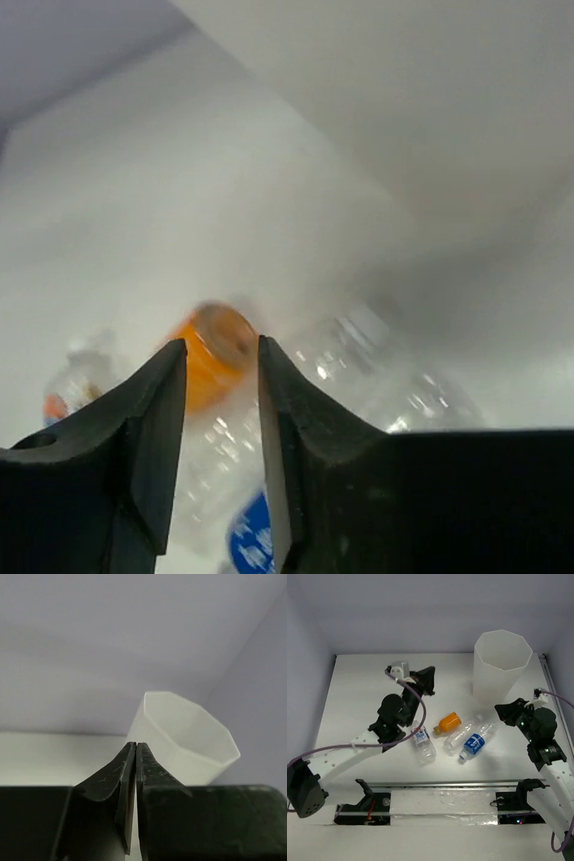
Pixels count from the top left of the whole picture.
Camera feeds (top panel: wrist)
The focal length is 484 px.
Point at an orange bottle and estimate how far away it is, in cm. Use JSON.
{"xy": [212, 355], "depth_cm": 33.7}
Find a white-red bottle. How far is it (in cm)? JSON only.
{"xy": [72, 385], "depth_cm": 43.1}
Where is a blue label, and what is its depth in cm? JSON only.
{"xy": [249, 538], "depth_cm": 28.2}
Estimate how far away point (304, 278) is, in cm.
39.7
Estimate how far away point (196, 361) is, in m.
0.345
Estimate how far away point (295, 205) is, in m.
0.430
